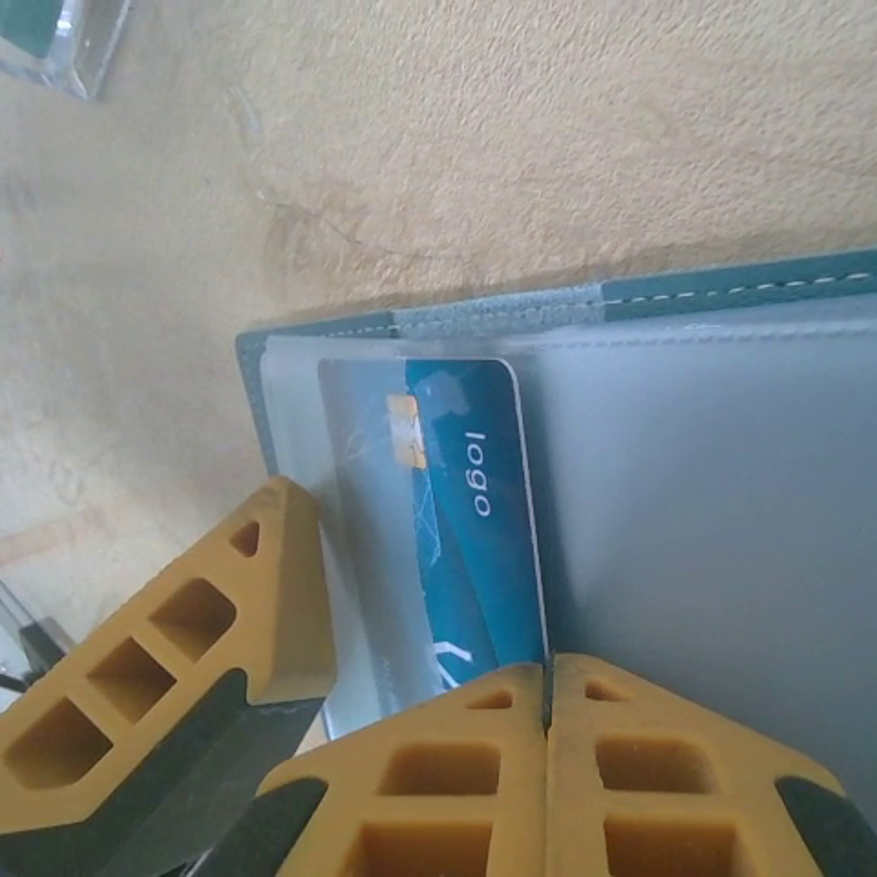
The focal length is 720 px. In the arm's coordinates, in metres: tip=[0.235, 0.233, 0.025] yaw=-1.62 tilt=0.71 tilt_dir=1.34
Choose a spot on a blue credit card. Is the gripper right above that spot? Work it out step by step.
Blue credit card: pixel (481, 530)
Spot straight below the gripper: (609, 649)
Offset right in the image ≈ -0.018 m
Offset up in the image ≈ 0.016 m
Image right, in the arm's axes = (cos(yaw), sin(yaw)) = (cos(-1.62), sin(-1.62)) = (-0.049, -0.999)
Image up, in the arm's axes = (-sin(yaw), cos(yaw)) = (0.999, -0.049)
Move = offset right * image right + offset up * image up = -0.018 * (-0.049, -0.999) + 0.016 * (0.999, -0.049) = (0.017, 0.017) m
Target = tip + move = (0.235, 0.233) + (0.017, 0.017) = (0.252, 0.250) m
Distance to move = sqrt(0.017^2 + 0.017^2) = 0.024 m
Lined up (within 0.02 m)? 0.024 >= 0.02, so no
